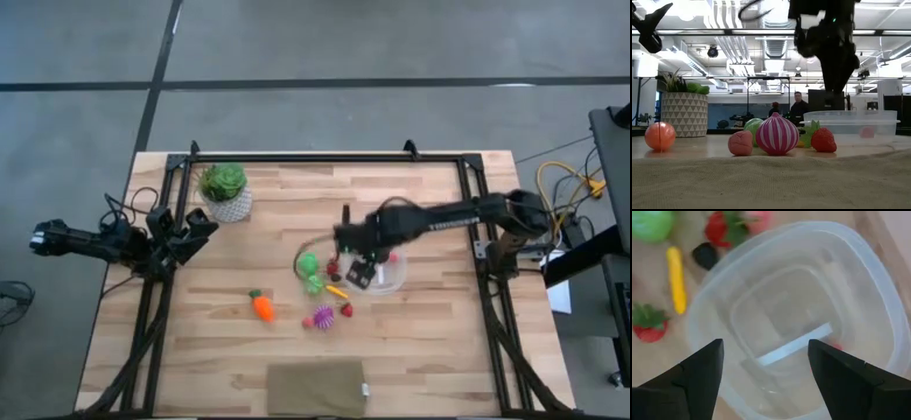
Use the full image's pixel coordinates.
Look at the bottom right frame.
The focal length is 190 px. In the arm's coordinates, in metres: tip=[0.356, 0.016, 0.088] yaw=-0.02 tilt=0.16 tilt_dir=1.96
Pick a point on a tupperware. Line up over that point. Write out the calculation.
Tupperware: at (801, 315)
Spot straight below the gripper: (768, 313)
Error right in the picture: about 0.036 m
Error up in the picture: about -0.002 m
Picture right, in the arm's axes = (cos(yaw), sin(yaw)) = (cos(-0.02), sin(-0.02)) = (1.000, -0.020)
Picture up, in the arm's axes = (-sin(yaw), cos(yaw)) = (0.020, 1.000)
Move = error right * picture right + error up * picture up = 0.036 * (1.000, -0.020) + (-0.002) * (0.020, 1.000) = (0.036, -0.003) m
Target = tip + move = (0.356, 0.016) + (0.036, -0.003) = (0.392, 0.013) m
Length of the move = sqrt(0.036^2 + (-0.003)^2) = 0.036 m
Already lined up (within 0.02 m)? 0.036 >= 0.02, so no
